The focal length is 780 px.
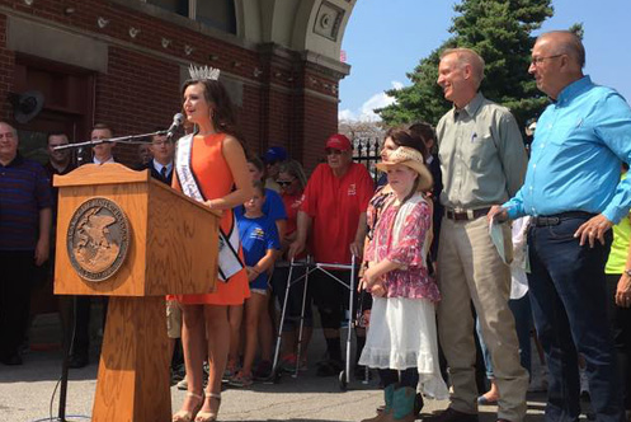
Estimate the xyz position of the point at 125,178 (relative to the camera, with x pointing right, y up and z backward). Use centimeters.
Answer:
(-99, 17, -408)

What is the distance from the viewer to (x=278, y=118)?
12.5 meters

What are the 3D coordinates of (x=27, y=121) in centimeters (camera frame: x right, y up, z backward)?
(-317, 98, -868)

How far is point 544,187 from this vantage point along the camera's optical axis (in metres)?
3.99

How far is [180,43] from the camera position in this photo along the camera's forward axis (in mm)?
10913

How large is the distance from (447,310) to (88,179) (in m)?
2.28

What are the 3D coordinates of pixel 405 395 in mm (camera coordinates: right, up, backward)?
(541, -1108, -4681)

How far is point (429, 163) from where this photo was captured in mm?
5415

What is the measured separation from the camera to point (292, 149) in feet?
41.7

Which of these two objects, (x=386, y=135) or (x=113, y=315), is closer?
(x=113, y=315)

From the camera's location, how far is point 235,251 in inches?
186

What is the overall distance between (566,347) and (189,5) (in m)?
8.64

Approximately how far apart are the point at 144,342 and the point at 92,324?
4968mm

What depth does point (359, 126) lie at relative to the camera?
228ft

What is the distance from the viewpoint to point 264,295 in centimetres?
675

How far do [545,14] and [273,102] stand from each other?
28.8 meters

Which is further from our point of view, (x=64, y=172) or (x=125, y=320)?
(x=64, y=172)

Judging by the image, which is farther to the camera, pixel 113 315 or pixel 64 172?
pixel 64 172

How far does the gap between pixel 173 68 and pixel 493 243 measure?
23.6 ft

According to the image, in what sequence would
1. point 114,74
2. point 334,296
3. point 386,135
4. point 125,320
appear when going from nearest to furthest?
point 125,320 → point 386,135 → point 334,296 → point 114,74

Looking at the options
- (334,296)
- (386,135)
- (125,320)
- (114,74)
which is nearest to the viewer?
(125,320)

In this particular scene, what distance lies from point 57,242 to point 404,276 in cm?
200

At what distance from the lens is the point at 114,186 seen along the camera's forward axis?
4136 mm
